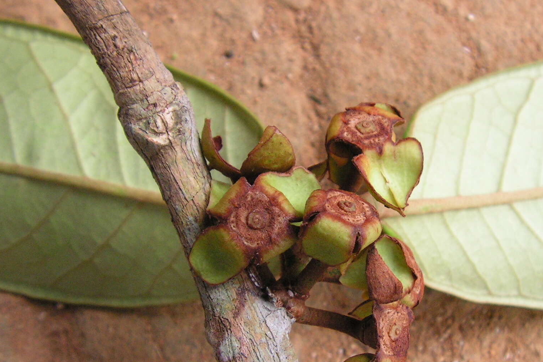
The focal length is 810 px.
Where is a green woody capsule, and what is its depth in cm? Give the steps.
Pixel: (243, 231)
Edge pixels: (196, 272), (284, 196)
Span in pixels = √((284 - 196)² + (272 - 196)²) = 116 px
Real span ≈ 1.2 cm
Distance from the camera = focal length · real span / span in pixels = 810 · 1.2 / 116 = 8.4 cm
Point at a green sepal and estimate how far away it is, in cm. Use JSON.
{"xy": [391, 172], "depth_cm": 9.0}
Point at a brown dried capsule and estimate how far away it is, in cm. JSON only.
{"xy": [386, 348], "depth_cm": 8.8}
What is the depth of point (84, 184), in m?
0.116
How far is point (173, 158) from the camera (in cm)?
9.0
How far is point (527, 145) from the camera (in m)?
0.122
